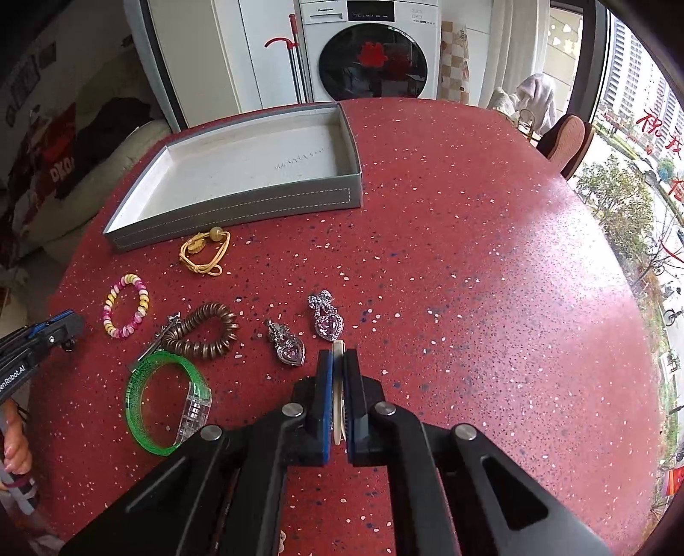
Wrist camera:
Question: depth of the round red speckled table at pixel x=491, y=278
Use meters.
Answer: 0.180

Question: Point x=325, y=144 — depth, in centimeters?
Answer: 29.4

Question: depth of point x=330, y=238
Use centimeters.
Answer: 21.2

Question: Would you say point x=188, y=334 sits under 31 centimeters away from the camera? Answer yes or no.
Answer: Yes.

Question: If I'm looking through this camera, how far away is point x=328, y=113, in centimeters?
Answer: 31.8

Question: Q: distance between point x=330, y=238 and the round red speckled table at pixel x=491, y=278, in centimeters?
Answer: 13.4

